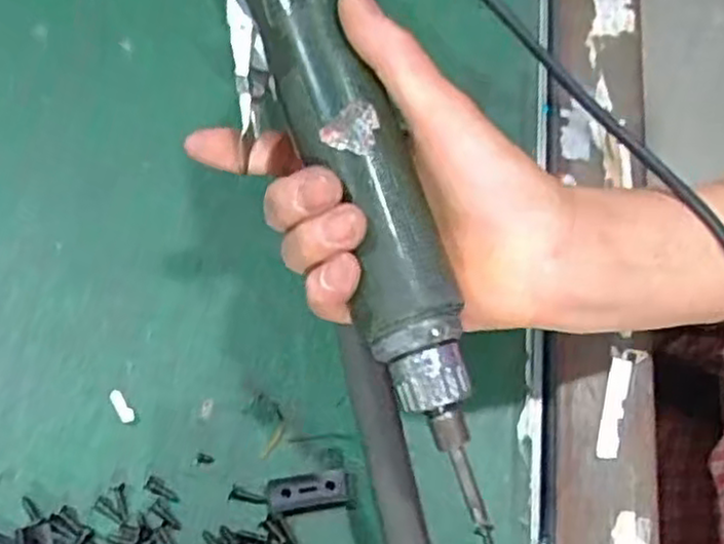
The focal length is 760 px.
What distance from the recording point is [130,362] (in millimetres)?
362

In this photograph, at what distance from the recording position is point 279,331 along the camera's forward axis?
36.9 cm

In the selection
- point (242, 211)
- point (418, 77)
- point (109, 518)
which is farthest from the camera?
point (242, 211)

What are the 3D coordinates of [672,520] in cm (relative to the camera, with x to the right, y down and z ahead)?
(16.8, 13.5, 40.9)

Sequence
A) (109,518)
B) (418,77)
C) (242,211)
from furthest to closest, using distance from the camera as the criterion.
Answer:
1. (242,211)
2. (109,518)
3. (418,77)

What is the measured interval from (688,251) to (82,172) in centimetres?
29.7

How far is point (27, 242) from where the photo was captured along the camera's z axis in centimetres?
38.2

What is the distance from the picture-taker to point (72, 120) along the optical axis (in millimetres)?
409

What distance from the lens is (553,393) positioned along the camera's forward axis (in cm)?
35.6

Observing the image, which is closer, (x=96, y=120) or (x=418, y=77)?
(x=418, y=77)

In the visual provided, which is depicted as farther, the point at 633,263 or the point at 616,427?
the point at 616,427

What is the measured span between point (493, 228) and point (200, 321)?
16.6 centimetres

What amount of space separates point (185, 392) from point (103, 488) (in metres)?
0.056

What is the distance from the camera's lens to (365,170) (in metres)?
0.267

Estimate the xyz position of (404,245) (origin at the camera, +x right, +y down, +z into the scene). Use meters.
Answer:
(0.015, -0.009, 0.262)

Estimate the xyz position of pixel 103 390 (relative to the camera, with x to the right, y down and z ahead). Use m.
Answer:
(-0.123, 0.056, 0.357)

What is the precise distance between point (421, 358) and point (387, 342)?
0.013 m

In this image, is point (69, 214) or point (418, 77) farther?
point (69, 214)

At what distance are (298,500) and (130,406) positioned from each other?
9.2cm

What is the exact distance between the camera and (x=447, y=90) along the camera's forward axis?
27.5 centimetres

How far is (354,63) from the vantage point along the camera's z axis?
280 millimetres

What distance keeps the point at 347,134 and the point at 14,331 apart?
0.205m

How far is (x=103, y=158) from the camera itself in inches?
15.80
